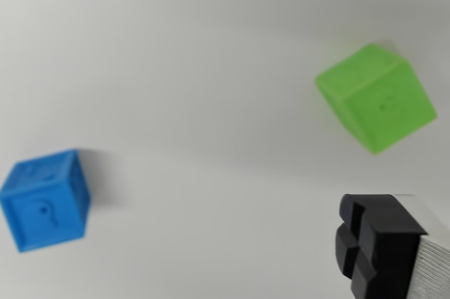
Input: To bring the blue block at (43, 197) to the middle of the view, should the viewport pan right or left?
Output: left
Input: If I nudge the green plastic cube at (373, 91) away from the blue block at (43, 197), which way does it travel in the photo, left or right?
Output: right
Input: With y measured downward from the top of the image, whose center has the lower y number, the blue block at (43, 197) or the green plastic cube at (373, 91)?
Output: the green plastic cube
Input: In pixel coordinates where y counts downward from the top row, which of the green plastic cube at (373, 91) or the blue block at (43, 197) has the smaller y value?
Output: the green plastic cube
